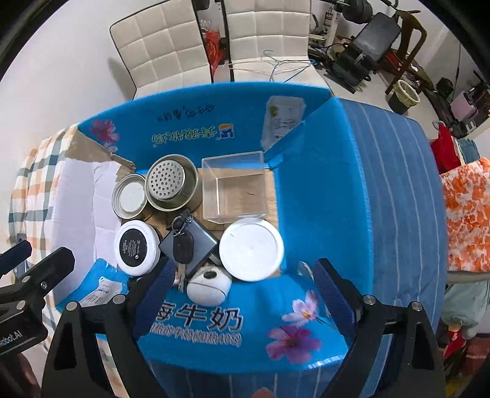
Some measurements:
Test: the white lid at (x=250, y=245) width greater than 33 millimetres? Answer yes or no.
Yes.

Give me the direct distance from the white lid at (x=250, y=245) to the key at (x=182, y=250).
76 millimetres.

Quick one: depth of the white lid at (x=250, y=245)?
188 millimetres.

